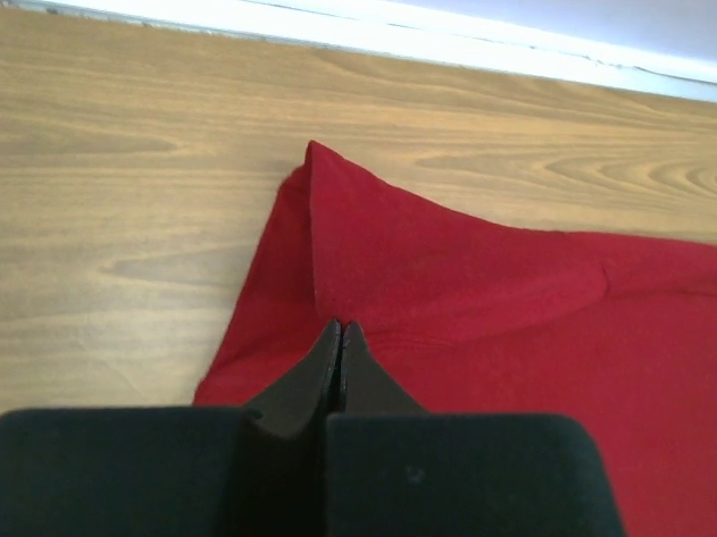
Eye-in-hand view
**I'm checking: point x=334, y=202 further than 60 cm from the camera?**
No.

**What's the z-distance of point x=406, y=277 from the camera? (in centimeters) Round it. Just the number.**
25

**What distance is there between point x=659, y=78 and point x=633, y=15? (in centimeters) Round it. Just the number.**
6

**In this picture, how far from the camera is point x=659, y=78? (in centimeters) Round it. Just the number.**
34

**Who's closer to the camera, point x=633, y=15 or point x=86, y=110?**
point x=86, y=110

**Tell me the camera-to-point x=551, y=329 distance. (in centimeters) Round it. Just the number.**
30

